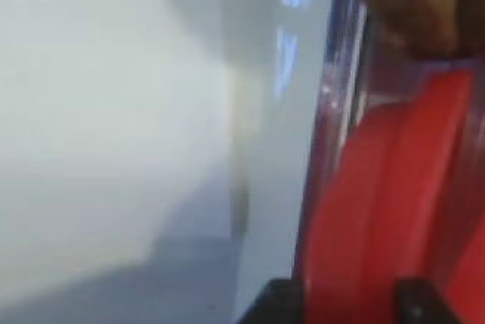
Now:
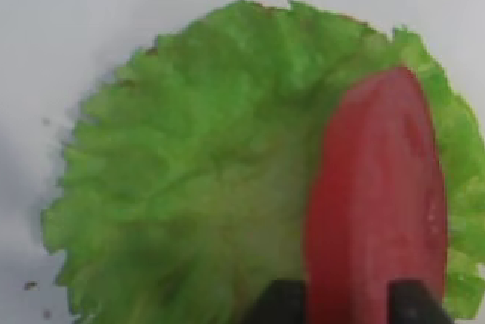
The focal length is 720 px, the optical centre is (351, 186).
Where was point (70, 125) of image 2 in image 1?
out of view
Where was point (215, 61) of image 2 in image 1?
out of view
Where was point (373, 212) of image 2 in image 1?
moved
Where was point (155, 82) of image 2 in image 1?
out of view
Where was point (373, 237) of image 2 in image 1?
moved
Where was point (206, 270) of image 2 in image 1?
out of view
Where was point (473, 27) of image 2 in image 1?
out of view
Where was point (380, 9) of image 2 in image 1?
out of view
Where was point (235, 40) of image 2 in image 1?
out of view
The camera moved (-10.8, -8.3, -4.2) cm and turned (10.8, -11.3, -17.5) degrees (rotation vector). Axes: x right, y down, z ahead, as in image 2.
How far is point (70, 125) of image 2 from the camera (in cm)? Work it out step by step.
Match in image 1: out of view, so can't triangulate
Depth ≈ 20.5 cm
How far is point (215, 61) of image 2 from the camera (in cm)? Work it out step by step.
Match in image 1: out of view, so can't triangulate
Depth ≈ 18.2 cm
